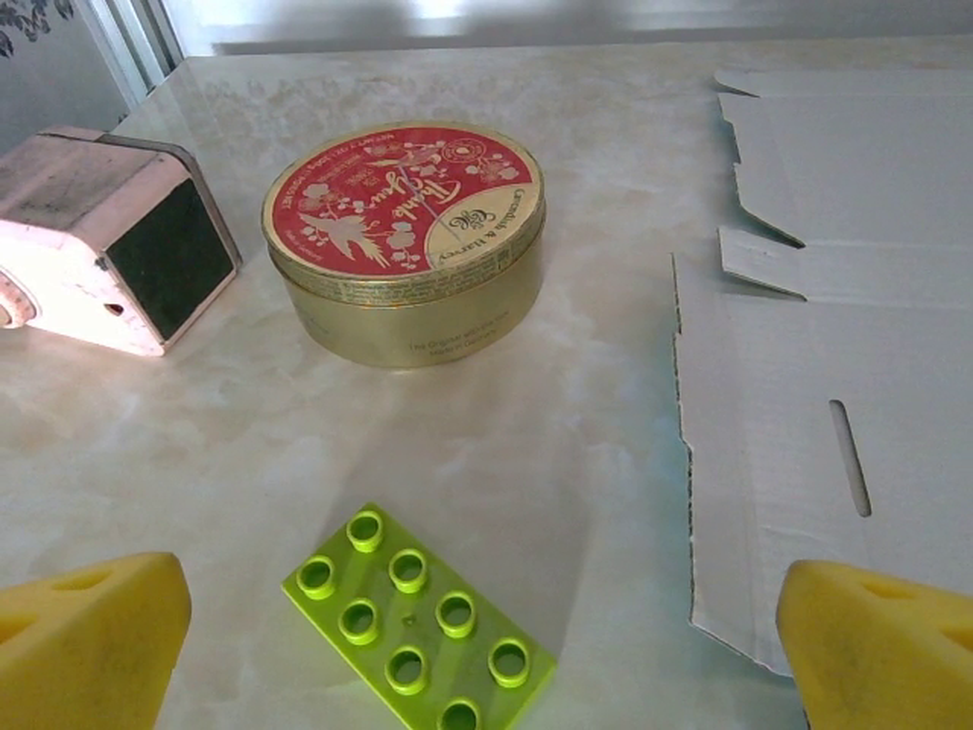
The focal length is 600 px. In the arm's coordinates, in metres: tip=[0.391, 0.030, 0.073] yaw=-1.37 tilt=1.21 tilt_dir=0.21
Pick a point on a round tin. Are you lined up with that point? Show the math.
Round tin: at (403, 228)
Spot straight below the gripper: (489, 681)
Gap right in the image ≈ -0.026 m
Gap up in the image ≈ 0.128 m
Image right, in the arm's axes = (cos(yaw), sin(yaw)) = (cos(-1.37), sin(-1.37)) = (0.199, -0.980)
Image up, in the arm's axes = (-sin(yaw), cos(yaw)) = (0.980, 0.199)
Move = gap right * image right + gap up * image up = -0.026 * (0.199, -0.980) + 0.128 * (0.980, 0.199) = (0.120, 0.051) m
Goal = tip + move = (0.391, 0.030) + (0.120, 0.051) = (0.511, 0.081) m
Length of the move = sqrt(0.120^2 + 0.051^2) = 0.130 m
Lined up (within 0.02 m)? 0.130 >= 0.02, so no
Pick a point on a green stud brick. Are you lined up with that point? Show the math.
Green stud brick: at (431, 645)
Spot straight below the gripper: (489, 681)
Gap right in the image ≈ -0.014 m
Gap up in the image ≈ 0.008 m
Image right, in the arm's axes = (cos(yaw), sin(yaw)) = (cos(-1.37), sin(-1.37)) = (0.199, -0.980)
Image up, in the arm's axes = (-sin(yaw), cos(yaw)) = (0.980, 0.199)
Move = gap right * image right + gap up * image up = -0.014 * (0.199, -0.980) + 0.008 * (0.980, 0.199) = (0.005, 0.015) m
Goal = tip + move = (0.391, 0.030) + (0.005, 0.015) = (0.396, 0.045) m
Length of the move = sqrt(0.005^2 + 0.015^2) = 0.016 m
Lined up (within 0.02 m)? 0.016 < 0.02, so yes
